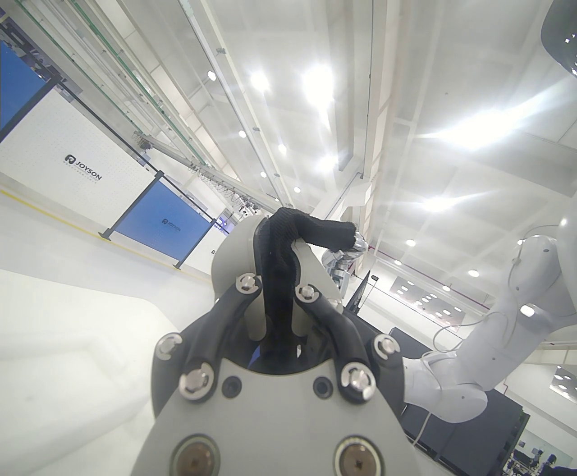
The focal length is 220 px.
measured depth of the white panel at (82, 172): 232.5 centimeters
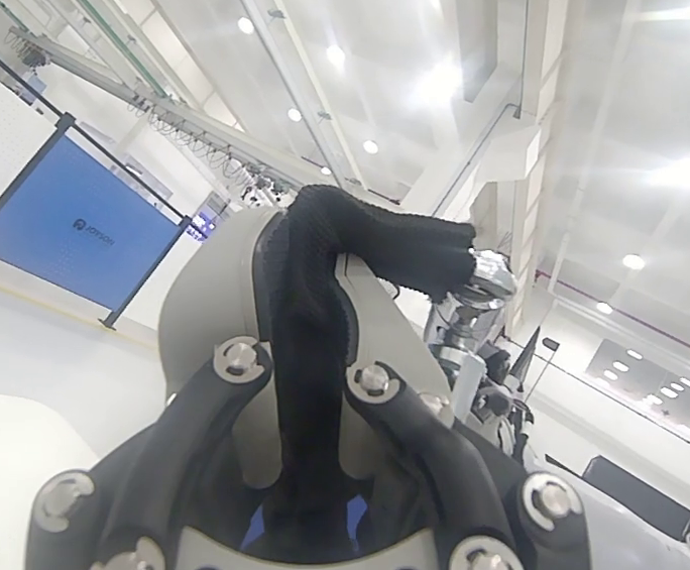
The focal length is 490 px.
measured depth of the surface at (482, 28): 381.9 centimeters
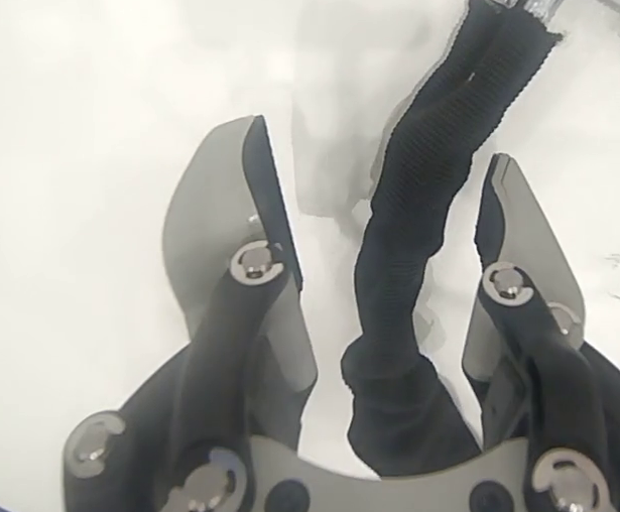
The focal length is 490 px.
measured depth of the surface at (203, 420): 7.5 centimeters
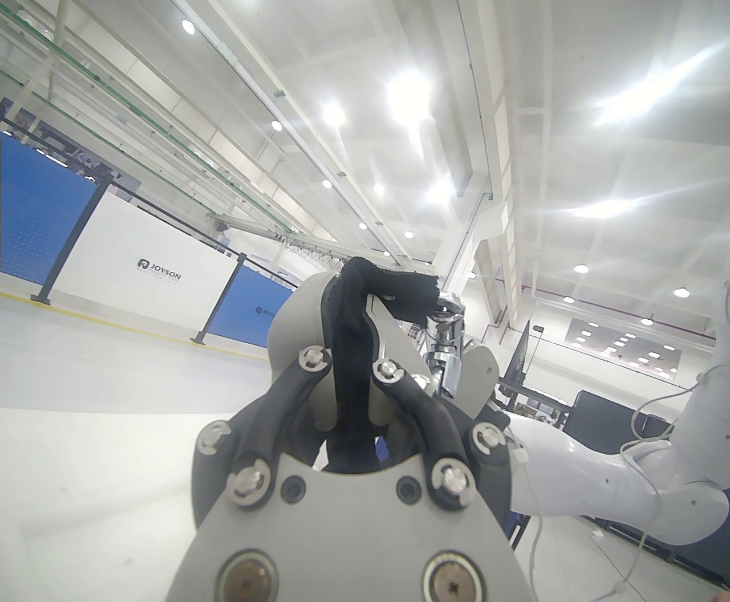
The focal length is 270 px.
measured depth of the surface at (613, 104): 234.2 centimeters
